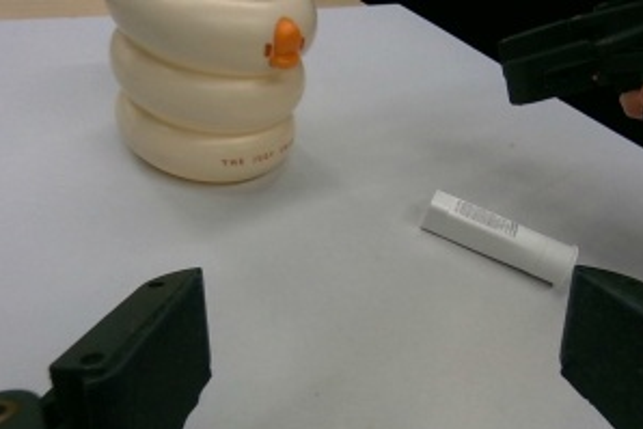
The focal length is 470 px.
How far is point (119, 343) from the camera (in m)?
0.069
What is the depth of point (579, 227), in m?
0.342
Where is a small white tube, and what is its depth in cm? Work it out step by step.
Position in the image: (458, 220)
Opposite edges: (492, 258), (508, 220)
Apparent size = √((508 − 492)² + (258 − 220)²) = 41 px
Physical size ≈ 2.4 cm
Distance = focal length × physical size ÷ apparent size = 470 × 2.4 ÷ 41 = 27.5 cm
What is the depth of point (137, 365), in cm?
6.9
